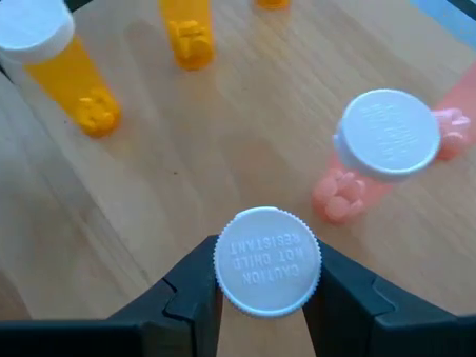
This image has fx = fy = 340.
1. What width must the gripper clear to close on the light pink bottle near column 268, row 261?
2.6 centimeters
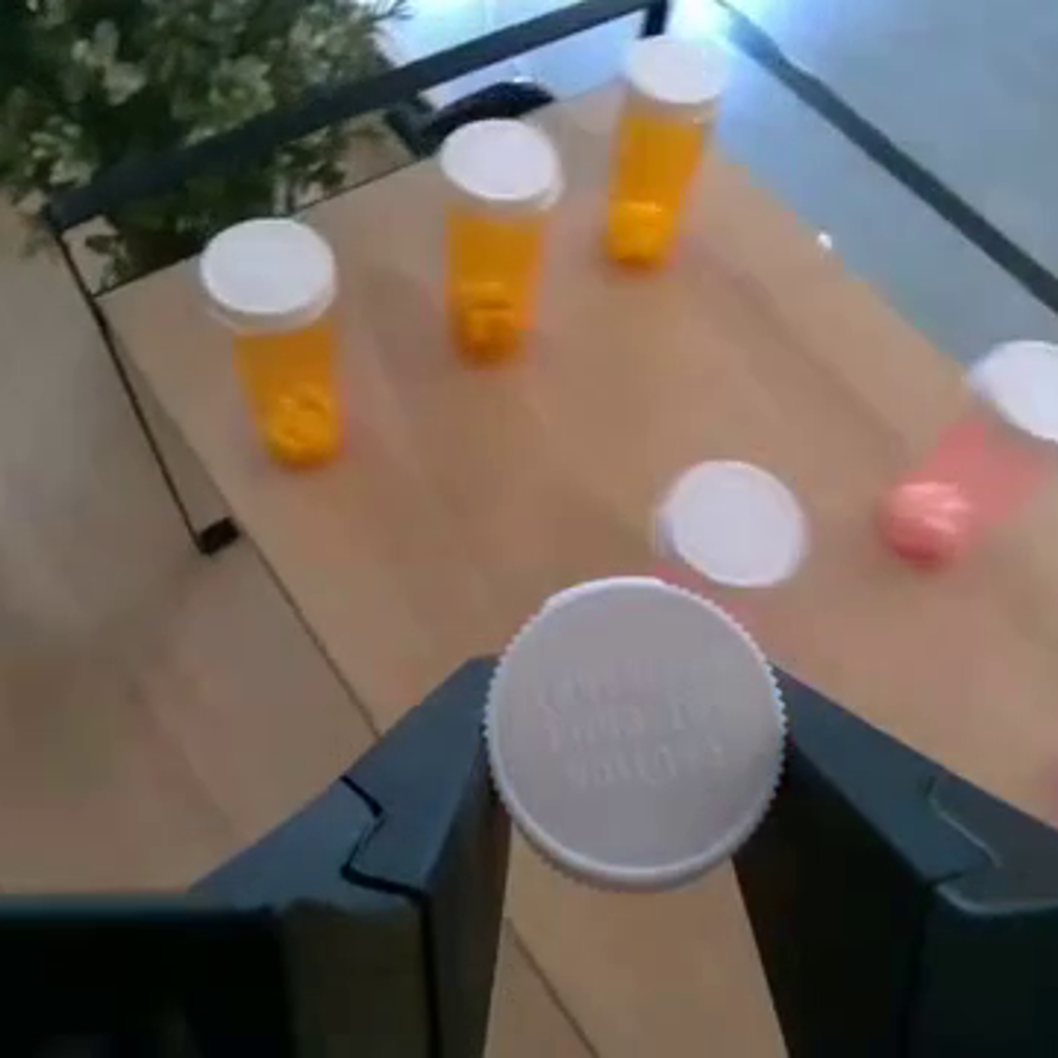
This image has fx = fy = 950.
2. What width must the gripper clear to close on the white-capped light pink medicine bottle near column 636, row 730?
2.6 centimeters
